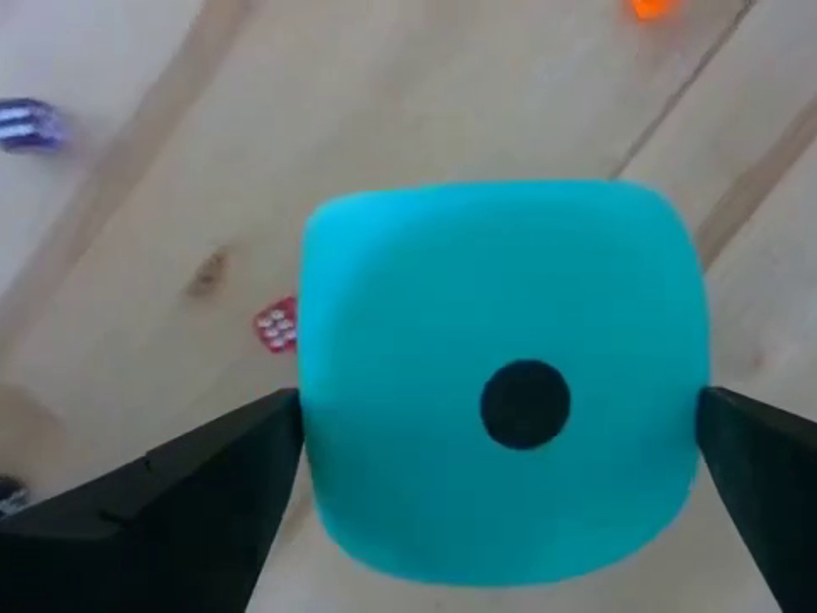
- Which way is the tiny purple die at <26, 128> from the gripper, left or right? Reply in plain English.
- Horizontally, the tiny purple die at <26, 128> is offset from the gripper to the left.
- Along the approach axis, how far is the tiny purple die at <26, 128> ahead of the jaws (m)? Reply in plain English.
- The remaining forward travel before the fingers are even with the tiny purple die at <26, 128> is 0.066 meters.
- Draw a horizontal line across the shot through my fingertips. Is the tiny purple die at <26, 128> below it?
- No.
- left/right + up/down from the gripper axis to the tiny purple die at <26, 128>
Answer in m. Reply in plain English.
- To line the gripper up with the tiny purple die at <26, 128> in its own frame, it should move 0.132 meters left and 0.051 meters up.
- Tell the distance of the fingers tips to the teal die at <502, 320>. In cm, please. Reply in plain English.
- The distance from the fingertips to the teal die at <502, 320> is 1.9 centimeters.
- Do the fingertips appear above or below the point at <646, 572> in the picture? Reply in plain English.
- The fingertips appear above the point at <646, 572> in the picture.
